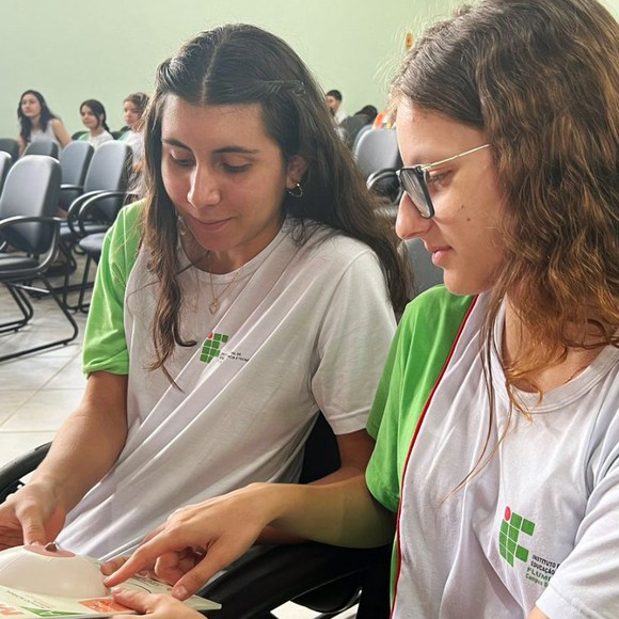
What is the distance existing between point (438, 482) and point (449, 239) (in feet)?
0.87

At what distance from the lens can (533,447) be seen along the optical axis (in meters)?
0.74

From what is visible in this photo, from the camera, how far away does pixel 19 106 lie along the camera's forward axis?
8.21 m

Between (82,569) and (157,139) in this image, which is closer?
(82,569)

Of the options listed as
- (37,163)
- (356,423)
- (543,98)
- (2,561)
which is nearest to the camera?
(543,98)

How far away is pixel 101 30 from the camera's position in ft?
30.5

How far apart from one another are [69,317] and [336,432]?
3.78m

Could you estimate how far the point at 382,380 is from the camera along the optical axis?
104 cm

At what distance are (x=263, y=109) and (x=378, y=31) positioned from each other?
10.8 meters

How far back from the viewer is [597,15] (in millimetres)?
726

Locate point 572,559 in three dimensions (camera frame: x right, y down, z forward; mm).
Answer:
(219, 209, 634)

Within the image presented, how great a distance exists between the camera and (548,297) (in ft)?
2.40

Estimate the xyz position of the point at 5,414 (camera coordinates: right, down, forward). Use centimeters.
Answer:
(-133, 46, 340)

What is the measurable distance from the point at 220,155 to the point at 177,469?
1.59 ft

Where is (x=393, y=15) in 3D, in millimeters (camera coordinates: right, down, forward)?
(1214, -4240, 11415)

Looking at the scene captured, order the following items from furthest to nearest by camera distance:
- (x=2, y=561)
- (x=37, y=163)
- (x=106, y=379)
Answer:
(x=37, y=163) > (x=106, y=379) > (x=2, y=561)

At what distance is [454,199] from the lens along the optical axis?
76 centimetres

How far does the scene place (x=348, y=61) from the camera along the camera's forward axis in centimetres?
1110

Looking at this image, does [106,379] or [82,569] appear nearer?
[82,569]

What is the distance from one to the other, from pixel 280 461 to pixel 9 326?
12.7 feet

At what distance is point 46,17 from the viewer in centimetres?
897

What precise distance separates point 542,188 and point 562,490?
0.90 feet
